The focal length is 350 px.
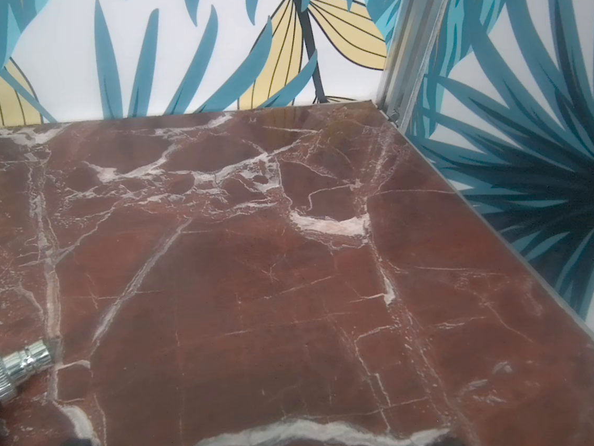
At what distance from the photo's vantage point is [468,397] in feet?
0.66

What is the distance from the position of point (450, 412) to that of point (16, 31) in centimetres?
46.4

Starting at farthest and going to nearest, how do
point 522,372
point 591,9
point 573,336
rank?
point 591,9
point 573,336
point 522,372

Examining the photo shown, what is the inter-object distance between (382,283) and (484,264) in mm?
85

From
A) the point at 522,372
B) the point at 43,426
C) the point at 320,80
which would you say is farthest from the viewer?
the point at 320,80

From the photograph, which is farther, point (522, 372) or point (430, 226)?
point (430, 226)

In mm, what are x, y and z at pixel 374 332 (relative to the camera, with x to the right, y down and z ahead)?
(47, 65, 225)

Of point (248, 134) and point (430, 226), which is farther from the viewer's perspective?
point (248, 134)

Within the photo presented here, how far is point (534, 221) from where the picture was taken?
350 mm

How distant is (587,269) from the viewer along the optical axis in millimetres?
312

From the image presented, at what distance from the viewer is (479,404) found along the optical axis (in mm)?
200

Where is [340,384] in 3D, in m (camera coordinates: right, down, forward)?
(0.023, 0.085, 0.197)

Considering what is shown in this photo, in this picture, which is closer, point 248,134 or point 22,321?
point 22,321

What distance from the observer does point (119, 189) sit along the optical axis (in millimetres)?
291

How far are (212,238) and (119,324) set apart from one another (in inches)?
3.50

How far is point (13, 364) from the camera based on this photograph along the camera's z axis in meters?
0.16

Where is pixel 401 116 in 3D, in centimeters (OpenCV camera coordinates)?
(13.5, -13.0, 50.3)

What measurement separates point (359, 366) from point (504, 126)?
0.28 meters

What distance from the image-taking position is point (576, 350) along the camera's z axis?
0.24m

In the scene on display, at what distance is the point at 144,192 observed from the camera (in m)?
0.29

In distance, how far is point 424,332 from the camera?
9.05 inches

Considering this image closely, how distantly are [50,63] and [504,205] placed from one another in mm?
478

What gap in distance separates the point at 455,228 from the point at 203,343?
0.724 ft
